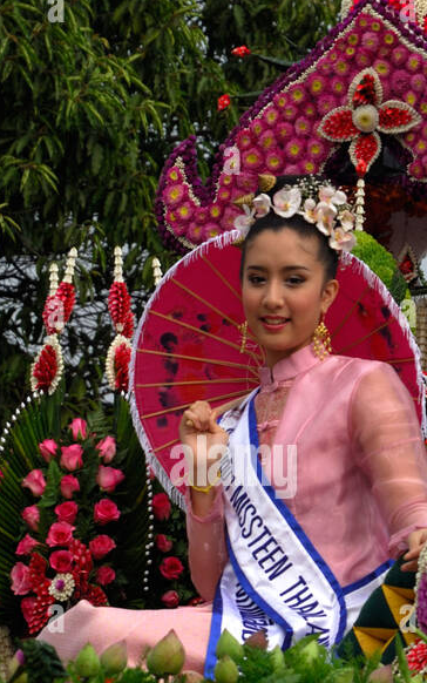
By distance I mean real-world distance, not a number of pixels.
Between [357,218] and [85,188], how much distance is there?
472 centimetres

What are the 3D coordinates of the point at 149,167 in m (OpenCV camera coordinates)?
(-0.42, -1.15, 14.01)

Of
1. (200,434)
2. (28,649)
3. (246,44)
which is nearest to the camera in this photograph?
(28,649)

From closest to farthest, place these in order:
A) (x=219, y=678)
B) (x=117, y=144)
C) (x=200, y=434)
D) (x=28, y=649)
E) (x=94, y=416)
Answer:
(x=28, y=649) < (x=219, y=678) < (x=200, y=434) < (x=94, y=416) < (x=117, y=144)

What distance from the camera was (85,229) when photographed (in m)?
12.5

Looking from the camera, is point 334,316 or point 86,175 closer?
point 334,316

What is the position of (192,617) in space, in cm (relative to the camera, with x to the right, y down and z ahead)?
(-6, 84, 627)

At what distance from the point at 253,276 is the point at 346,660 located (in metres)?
1.64

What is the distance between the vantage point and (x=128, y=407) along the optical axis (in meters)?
7.70

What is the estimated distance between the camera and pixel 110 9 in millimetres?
14181

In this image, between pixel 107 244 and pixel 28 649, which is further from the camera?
pixel 107 244

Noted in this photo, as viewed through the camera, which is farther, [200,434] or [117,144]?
[117,144]

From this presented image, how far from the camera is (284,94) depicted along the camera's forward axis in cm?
863

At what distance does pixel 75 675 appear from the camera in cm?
493

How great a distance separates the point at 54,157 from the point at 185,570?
4.79 meters

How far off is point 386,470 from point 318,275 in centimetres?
70

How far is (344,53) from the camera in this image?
8550 millimetres

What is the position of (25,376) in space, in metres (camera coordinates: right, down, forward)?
(-1.15, 0.21, 12.74)

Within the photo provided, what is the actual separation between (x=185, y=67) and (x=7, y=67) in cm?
319

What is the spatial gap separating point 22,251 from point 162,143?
227cm

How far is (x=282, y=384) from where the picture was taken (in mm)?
6785

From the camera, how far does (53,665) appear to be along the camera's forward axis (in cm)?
386

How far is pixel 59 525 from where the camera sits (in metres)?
7.29
